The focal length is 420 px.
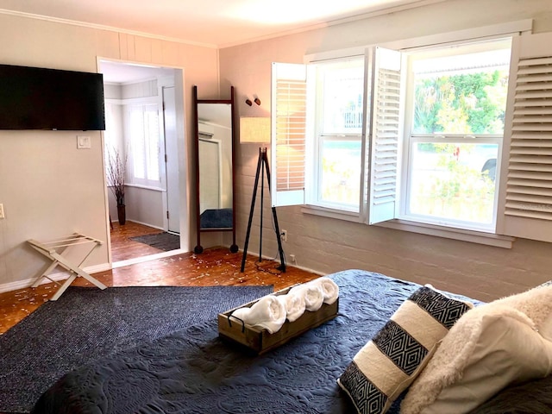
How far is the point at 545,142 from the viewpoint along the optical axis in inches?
105

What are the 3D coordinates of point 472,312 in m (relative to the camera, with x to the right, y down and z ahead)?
(0.56, 0.30, 1.21)

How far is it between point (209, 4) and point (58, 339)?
109 inches

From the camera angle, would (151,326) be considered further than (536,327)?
Yes

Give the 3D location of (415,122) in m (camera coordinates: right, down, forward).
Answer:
(1.16, -0.70, 3.51)

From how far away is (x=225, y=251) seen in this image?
5.19 m

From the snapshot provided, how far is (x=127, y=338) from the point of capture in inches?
116

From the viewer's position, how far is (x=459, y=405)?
1.13m

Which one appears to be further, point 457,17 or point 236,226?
point 236,226

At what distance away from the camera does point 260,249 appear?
4.68 metres

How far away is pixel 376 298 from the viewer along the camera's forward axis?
217 cm

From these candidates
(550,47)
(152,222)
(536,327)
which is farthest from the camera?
(152,222)

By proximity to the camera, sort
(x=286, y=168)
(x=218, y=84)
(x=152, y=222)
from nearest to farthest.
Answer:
(x=286, y=168) < (x=218, y=84) < (x=152, y=222)

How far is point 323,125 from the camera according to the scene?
4191mm

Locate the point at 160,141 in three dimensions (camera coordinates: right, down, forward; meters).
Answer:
(-1.72, -0.99, 6.32)

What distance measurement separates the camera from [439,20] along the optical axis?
319 centimetres

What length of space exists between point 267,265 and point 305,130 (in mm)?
1509

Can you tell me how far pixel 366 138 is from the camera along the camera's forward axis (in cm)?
338

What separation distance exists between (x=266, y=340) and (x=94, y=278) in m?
2.97

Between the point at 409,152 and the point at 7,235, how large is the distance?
3.63m

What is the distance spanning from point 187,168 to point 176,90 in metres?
0.92

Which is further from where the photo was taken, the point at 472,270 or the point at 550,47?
the point at 472,270

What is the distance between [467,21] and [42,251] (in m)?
3.94
